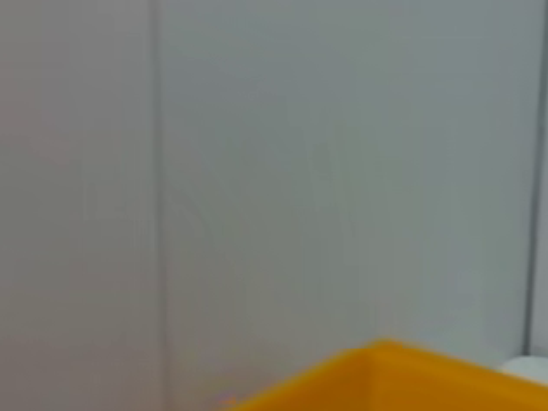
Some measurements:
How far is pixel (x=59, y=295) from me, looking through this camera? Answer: roughly 19.7 in
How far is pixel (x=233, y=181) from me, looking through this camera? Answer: roughly 22.8 in
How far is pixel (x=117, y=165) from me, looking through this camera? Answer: roughly 20.2 in
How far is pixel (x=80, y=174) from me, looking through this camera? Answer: roughly 19.6 in
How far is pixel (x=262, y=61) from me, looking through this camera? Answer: roughly 22.9 in
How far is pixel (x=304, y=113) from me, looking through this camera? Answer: roughly 24.3 in
